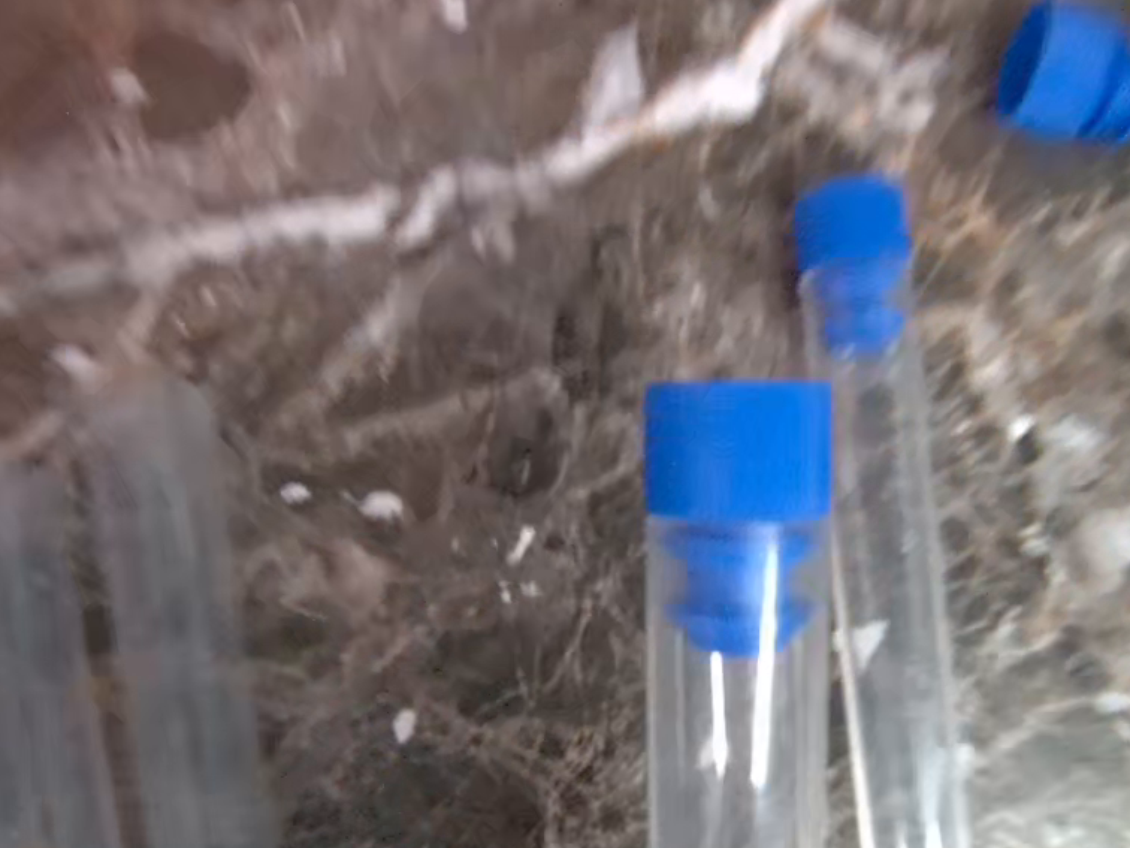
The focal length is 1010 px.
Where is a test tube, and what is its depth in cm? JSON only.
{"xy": [849, 222], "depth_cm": 13.4}
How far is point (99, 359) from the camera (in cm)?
14.0
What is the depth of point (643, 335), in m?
0.146
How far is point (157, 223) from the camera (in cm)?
14.0
